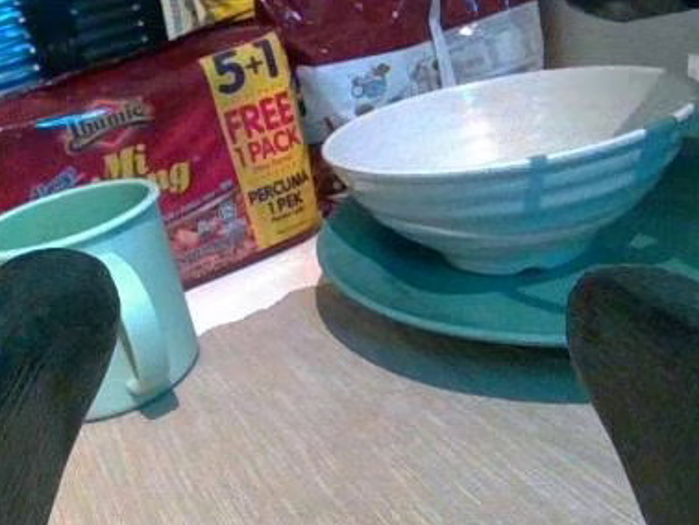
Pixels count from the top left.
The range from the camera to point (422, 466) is 0.24 m.
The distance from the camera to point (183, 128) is 0.38 m.
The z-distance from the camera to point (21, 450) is 0.07 m.
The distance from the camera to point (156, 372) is 0.28 m.
